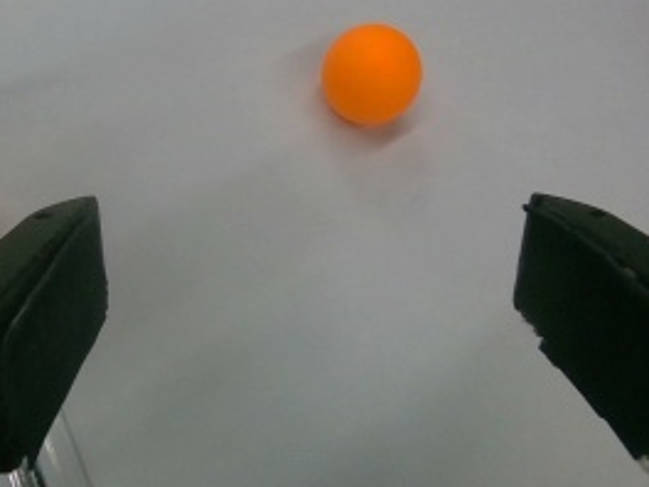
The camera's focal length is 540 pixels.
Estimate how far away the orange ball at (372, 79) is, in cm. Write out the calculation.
Real size ≈ 3.8 cm
Edges: (372, 25), (372, 124)
Size in pixels = 124 - 25 = 99 px
Depth = focal length · real size / size in pixels = 540 · 3.8 / 99 = 20.7 cm
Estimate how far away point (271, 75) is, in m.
0.235
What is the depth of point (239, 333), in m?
0.182
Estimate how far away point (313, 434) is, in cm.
17.1
